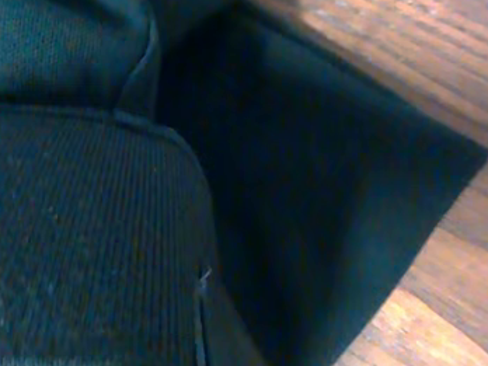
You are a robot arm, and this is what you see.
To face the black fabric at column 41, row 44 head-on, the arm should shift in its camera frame up.
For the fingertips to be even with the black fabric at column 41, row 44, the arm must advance 0.043 meters.
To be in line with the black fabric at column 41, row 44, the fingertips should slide 0.037 meters left.
